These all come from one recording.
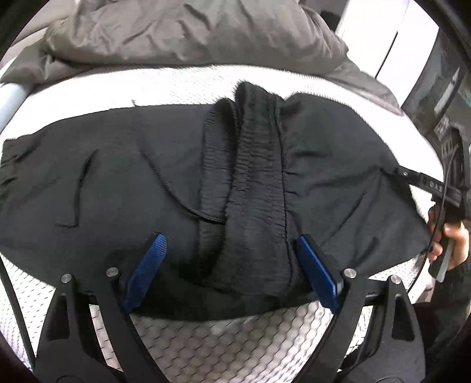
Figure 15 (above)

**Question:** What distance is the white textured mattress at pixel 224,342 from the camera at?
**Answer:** 0.128 meters

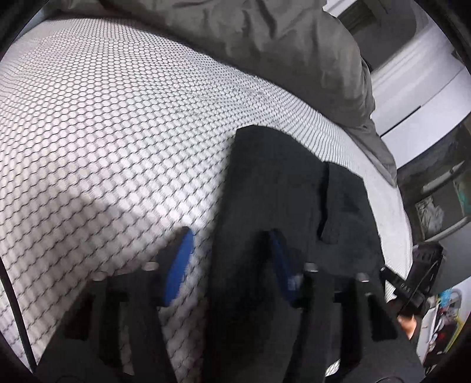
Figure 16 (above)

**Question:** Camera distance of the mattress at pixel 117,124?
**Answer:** 0.146 meters

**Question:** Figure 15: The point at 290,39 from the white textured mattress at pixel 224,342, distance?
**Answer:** 0.647 meters

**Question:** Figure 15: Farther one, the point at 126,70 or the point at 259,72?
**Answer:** the point at 259,72

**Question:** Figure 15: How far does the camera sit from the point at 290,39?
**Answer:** 0.369 meters

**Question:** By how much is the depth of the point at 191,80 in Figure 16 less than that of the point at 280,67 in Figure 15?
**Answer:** 0.214 meters

